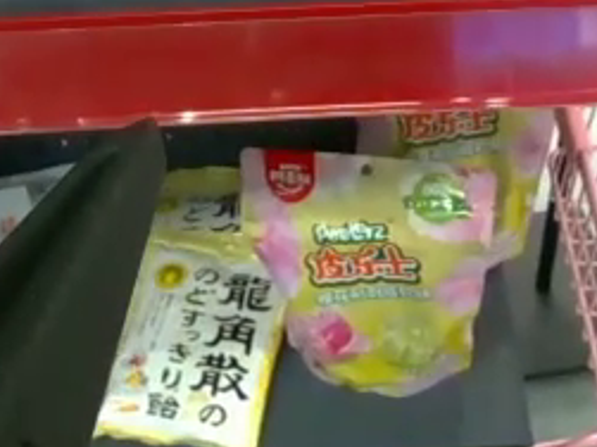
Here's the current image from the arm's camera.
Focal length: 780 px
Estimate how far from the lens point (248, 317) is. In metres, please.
Approximately 0.638 m.
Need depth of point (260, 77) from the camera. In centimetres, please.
26.3 cm.
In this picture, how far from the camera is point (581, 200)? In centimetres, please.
50.8 cm, roughly.
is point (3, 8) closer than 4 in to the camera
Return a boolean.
False
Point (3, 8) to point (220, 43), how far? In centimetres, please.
They're about 7.1 cm apart.
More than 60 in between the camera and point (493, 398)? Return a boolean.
False
